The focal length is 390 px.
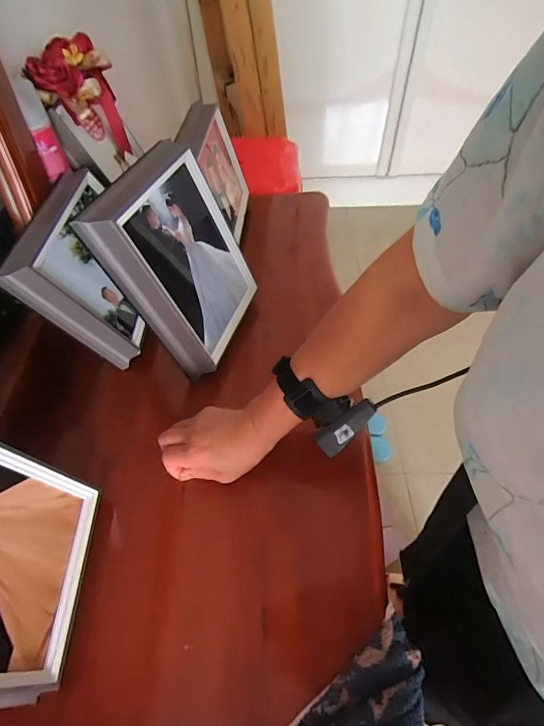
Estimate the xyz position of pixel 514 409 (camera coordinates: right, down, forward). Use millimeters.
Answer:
(114, 22, 181)

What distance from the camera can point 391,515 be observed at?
1.007m

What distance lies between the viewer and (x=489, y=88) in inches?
63.16

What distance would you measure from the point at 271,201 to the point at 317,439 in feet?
1.775

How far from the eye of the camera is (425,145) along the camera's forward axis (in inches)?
66.69

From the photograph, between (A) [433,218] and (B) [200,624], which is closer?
(A) [433,218]

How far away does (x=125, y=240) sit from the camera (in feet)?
1.214

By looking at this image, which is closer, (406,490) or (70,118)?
(70,118)

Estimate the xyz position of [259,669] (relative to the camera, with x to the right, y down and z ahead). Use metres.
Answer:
(-0.012, 0.307, 0.387)

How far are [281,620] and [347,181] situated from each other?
1.717 meters

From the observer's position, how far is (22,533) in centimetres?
32.3

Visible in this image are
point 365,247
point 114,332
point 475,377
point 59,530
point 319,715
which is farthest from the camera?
point 365,247

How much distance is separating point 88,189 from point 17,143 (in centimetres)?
8.9

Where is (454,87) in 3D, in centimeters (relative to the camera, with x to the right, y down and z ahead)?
(73.4, -110.8, 155.3)

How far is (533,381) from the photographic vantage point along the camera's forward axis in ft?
0.567

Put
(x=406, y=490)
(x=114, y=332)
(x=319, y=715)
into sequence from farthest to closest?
(x=406, y=490) > (x=114, y=332) > (x=319, y=715)

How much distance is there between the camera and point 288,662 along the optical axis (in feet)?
1.295

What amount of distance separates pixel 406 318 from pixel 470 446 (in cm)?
11.9

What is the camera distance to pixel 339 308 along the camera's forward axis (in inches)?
13.55

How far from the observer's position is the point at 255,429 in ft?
1.280

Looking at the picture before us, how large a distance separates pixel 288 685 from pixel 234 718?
0.057 meters

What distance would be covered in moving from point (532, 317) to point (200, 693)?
1.402ft

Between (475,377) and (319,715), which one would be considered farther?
(319,715)
